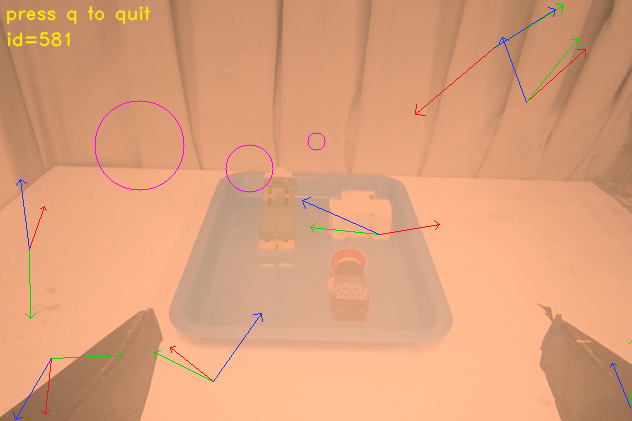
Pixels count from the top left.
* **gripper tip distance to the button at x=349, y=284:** 37.7cm
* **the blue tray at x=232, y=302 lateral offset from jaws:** 8.1cm left
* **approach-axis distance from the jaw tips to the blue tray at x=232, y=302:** 30.9cm
